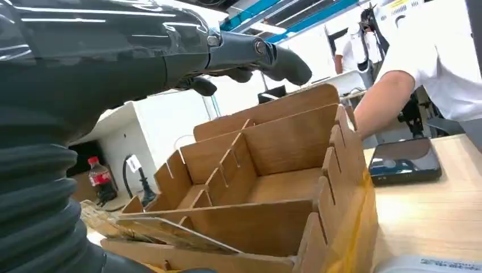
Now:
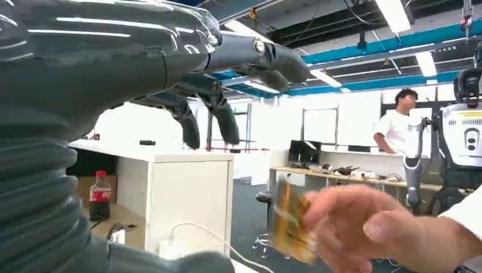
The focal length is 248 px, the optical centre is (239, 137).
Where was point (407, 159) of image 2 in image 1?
[359, 65]
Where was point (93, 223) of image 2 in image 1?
[105, 202]
